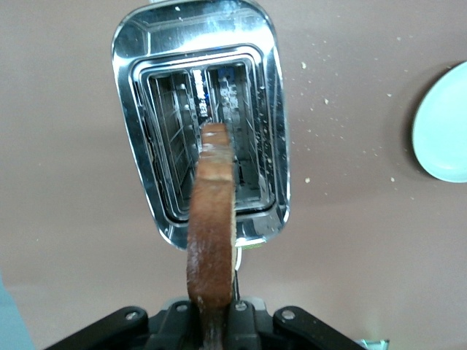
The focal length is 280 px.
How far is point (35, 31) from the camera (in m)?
0.388
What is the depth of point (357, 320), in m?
0.609
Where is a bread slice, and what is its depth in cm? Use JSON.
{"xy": [211, 222], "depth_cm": 11.4}
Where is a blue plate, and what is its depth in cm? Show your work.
Position in the image: (440, 124)
Edge pixels: (439, 79), (439, 179)
Apparent size = 179 - 79 = 100 px
Real size: about 16.3 cm
Depth = focal length * real size / apparent size = 280 * 16.3 / 100 = 45.6 cm
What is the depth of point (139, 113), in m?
0.254
